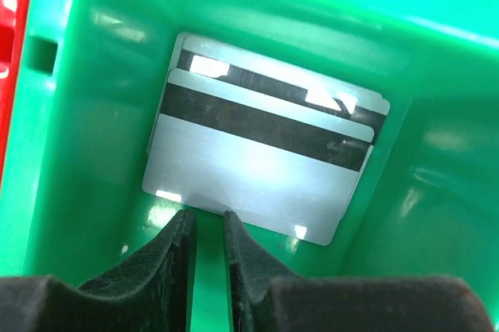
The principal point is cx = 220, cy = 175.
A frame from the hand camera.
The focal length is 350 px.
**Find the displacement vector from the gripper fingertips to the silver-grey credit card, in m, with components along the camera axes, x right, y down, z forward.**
(0.024, -0.037, -0.011)

